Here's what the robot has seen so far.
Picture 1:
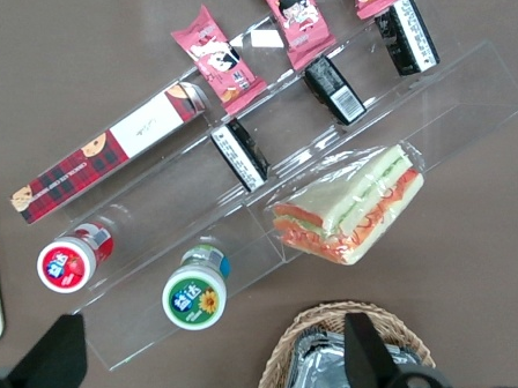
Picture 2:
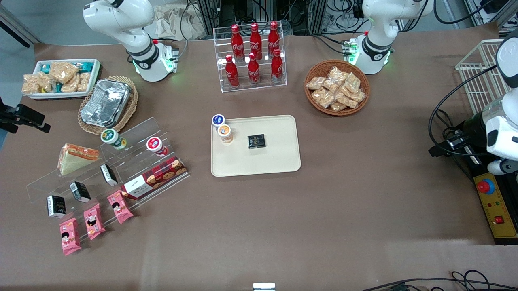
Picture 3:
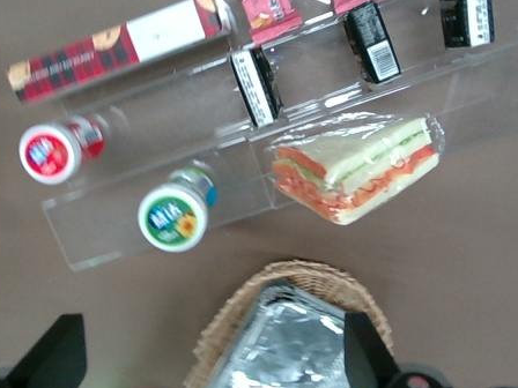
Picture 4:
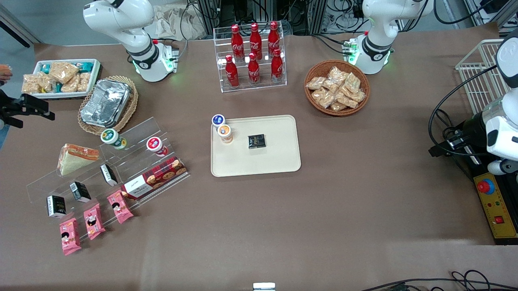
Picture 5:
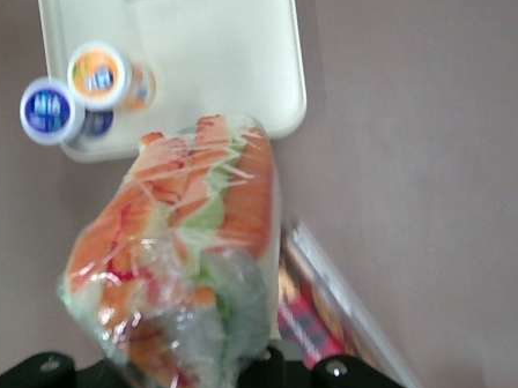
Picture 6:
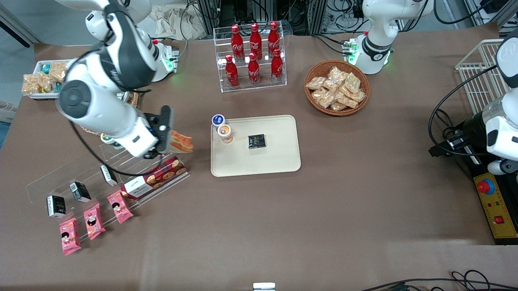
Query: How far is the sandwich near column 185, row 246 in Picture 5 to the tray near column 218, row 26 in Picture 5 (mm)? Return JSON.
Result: {"result_mm": 379}
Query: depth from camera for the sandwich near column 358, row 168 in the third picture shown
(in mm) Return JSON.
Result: {"result_mm": 341}
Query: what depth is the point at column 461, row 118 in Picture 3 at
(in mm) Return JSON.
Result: {"result_mm": 553}
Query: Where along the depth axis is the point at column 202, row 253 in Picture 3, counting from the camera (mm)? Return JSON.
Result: {"result_mm": 629}
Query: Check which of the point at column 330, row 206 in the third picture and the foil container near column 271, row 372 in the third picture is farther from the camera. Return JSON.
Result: {"result": "foil container near column 271, row 372 in the third picture"}
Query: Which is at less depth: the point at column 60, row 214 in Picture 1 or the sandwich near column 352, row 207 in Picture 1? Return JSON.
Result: {"result": "sandwich near column 352, row 207 in Picture 1"}
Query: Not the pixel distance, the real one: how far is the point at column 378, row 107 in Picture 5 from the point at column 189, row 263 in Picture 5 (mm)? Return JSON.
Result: {"result_mm": 366}
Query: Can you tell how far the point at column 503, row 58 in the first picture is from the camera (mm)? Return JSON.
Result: {"result_mm": 570}
